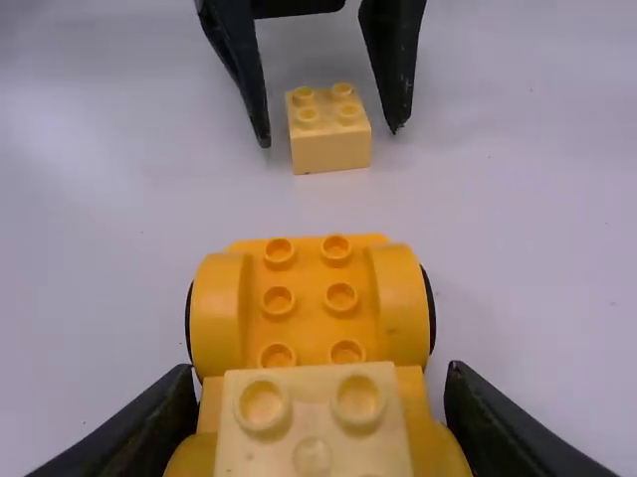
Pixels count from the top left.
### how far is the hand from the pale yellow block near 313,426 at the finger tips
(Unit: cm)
The pale yellow block near 313,426 is 2.8 cm away.

